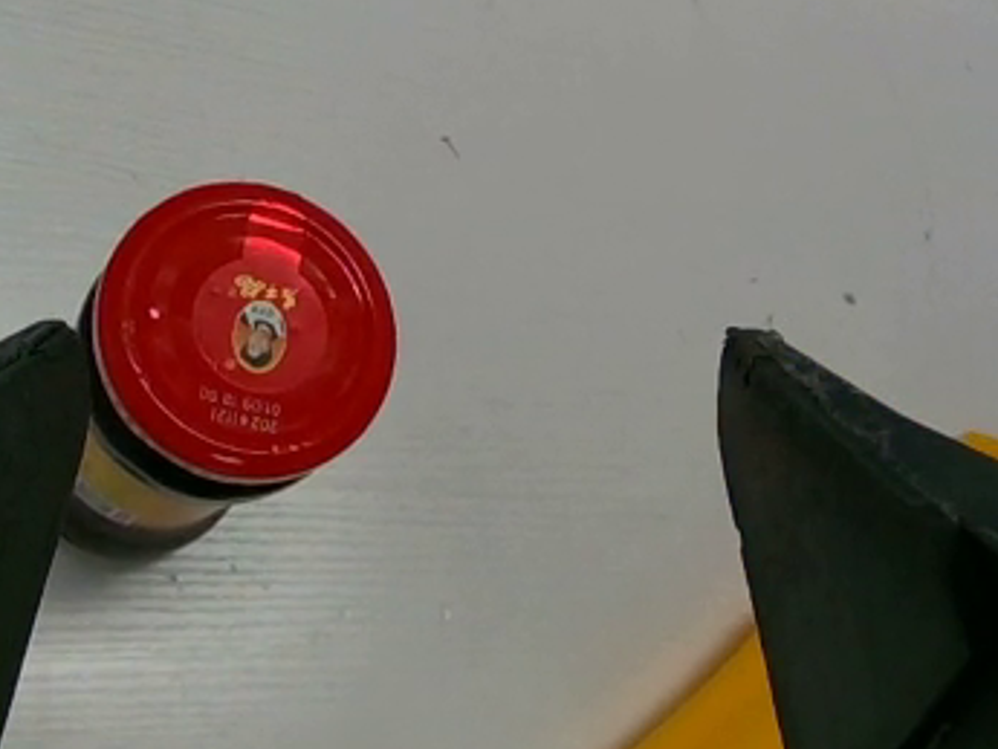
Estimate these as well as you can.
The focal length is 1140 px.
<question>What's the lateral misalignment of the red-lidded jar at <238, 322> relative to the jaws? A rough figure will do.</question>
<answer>0.04 m left</answer>
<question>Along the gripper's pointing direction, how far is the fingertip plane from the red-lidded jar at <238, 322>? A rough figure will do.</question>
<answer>0.05 m</answer>
